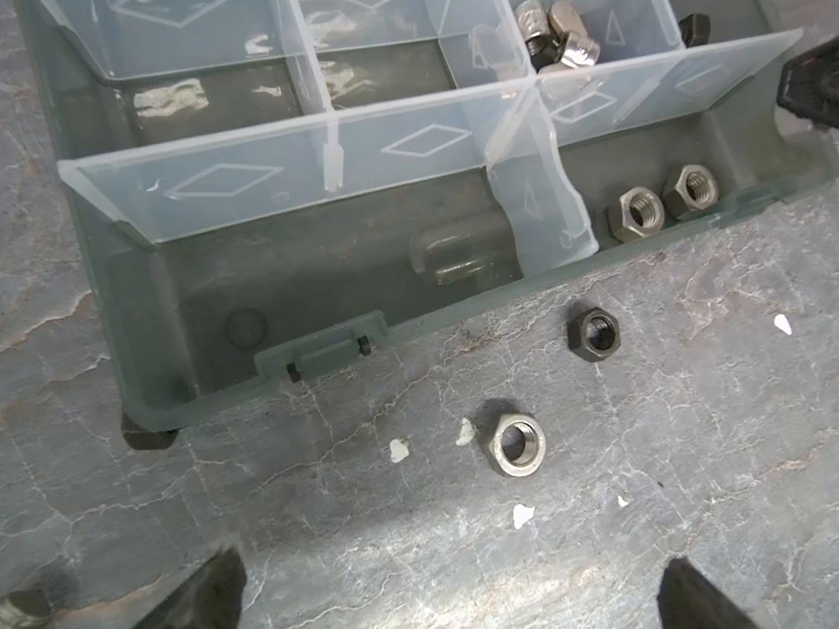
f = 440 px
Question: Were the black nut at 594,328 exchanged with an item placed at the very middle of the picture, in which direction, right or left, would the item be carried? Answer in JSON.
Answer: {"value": "right"}

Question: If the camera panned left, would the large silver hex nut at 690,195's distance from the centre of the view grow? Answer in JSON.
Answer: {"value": "yes"}

